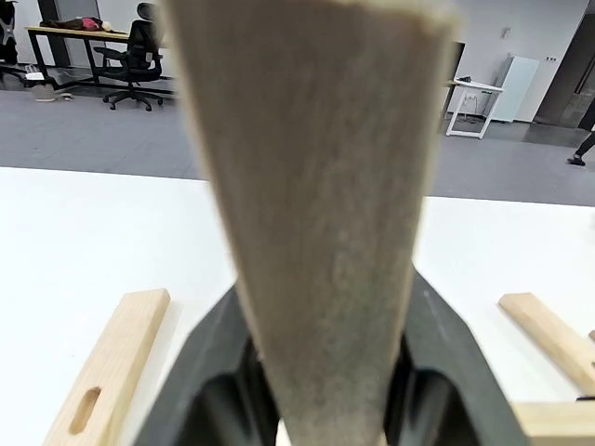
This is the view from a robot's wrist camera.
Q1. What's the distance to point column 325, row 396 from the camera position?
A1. 6.0 centimeters

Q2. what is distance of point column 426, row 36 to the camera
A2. 3.5 centimeters

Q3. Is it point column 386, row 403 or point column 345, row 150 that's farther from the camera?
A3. point column 386, row 403

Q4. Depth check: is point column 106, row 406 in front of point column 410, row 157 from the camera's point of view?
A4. no

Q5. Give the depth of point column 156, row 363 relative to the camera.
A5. 23.6 centimeters

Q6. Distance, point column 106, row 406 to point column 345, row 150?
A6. 24.8 centimeters

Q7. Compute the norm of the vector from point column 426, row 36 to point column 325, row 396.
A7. 6.5 centimeters

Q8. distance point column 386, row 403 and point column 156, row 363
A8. 23.9 centimeters

